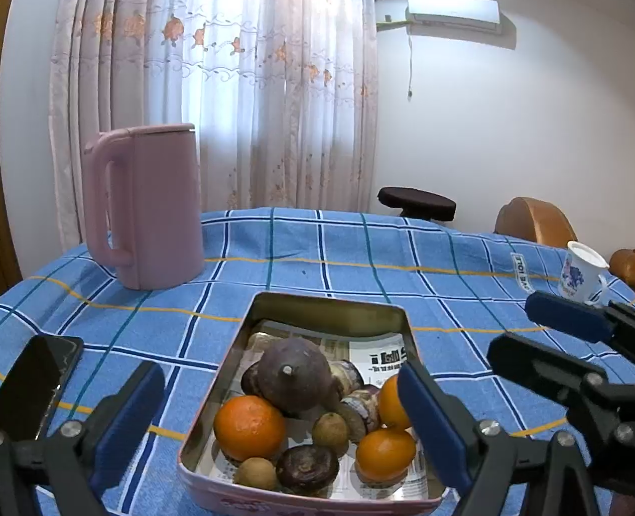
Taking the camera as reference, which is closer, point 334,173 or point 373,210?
point 334,173

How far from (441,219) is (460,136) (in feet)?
2.681

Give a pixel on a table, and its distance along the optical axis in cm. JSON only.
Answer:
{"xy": [339, 248], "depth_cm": 49.2}

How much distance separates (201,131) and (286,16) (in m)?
0.800

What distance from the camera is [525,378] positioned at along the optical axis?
95 mm

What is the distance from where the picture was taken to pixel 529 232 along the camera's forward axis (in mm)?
1288

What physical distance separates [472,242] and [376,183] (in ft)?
7.525

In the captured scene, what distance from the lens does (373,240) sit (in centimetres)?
50.2

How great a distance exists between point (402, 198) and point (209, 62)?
5.059 ft

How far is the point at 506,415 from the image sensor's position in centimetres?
21.6

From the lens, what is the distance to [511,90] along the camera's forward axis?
1.900 m

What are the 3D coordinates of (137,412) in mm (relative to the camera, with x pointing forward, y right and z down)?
(73, -54, 47)

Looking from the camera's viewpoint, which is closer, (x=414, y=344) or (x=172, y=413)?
(x=172, y=413)

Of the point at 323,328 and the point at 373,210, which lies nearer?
the point at 323,328

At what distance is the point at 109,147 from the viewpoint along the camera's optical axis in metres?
0.261

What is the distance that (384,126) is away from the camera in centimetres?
250.1

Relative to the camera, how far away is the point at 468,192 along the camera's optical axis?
7.821 ft

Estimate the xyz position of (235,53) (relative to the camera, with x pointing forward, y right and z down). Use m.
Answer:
(1.072, -0.319, -0.888)
